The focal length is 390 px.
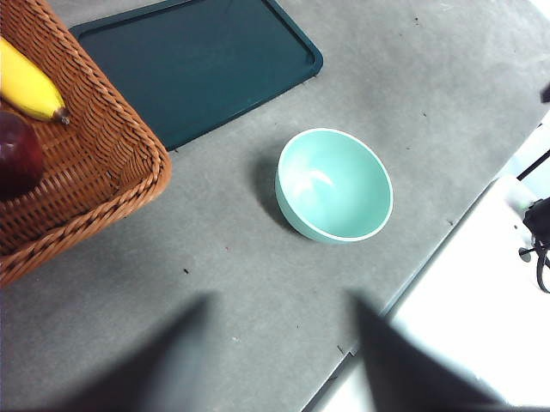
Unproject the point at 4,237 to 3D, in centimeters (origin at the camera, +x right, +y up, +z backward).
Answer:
(-21.0, -2.3, -29.7)

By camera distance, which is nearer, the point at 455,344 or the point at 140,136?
the point at 140,136

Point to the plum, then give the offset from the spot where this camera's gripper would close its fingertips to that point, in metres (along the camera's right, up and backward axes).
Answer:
(17, 154), offset (-0.185, 0.066, -0.150)

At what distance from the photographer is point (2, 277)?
241 mm

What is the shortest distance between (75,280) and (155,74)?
0.22 m

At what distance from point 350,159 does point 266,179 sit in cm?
9.2

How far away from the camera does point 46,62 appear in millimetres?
338

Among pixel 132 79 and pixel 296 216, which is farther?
pixel 132 79

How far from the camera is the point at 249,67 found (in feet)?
1.51

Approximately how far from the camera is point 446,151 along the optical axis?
0.53 m

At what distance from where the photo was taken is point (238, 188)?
395 mm

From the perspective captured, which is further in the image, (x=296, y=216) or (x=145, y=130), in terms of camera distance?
(x=296, y=216)

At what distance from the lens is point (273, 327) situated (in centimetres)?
35.0

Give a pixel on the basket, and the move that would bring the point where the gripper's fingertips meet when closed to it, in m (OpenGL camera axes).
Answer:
(95, 172), offset (-0.163, 0.060, -0.219)

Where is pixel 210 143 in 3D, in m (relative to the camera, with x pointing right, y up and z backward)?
(-0.074, 0.065, -0.404)

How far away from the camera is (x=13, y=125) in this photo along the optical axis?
27.4cm

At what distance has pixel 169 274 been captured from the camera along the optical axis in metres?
0.34

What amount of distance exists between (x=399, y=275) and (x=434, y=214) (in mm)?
103

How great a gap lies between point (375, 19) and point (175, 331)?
610 mm
